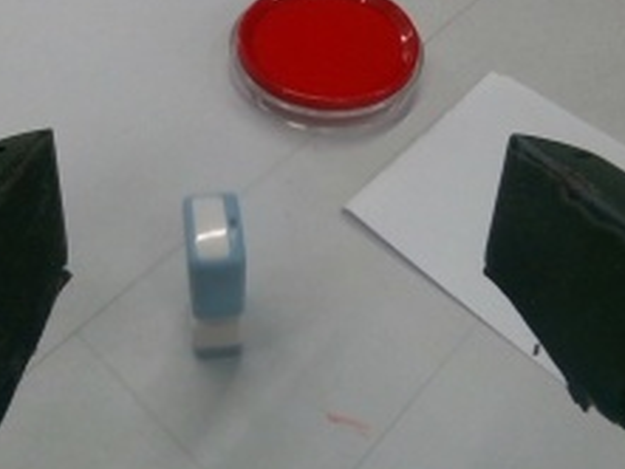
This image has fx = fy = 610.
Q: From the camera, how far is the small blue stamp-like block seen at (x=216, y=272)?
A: 15 centimeters
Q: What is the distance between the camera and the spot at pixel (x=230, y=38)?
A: 25 centimeters
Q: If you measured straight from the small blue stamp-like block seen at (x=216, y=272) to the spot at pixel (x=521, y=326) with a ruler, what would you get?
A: 11 centimeters
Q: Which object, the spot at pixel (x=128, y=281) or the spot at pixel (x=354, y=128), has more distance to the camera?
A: The spot at pixel (x=354, y=128)
